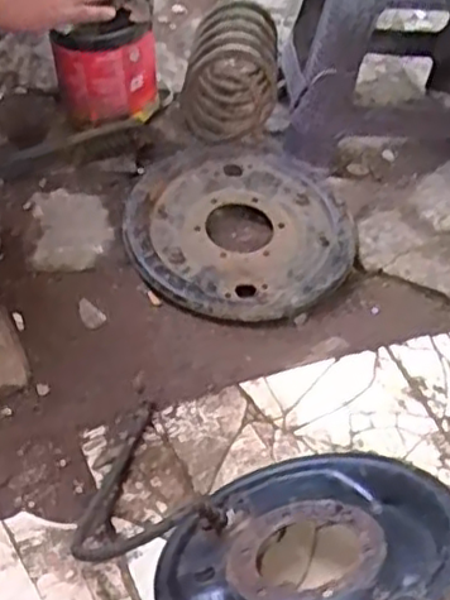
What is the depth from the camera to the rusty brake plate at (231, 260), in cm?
109.6
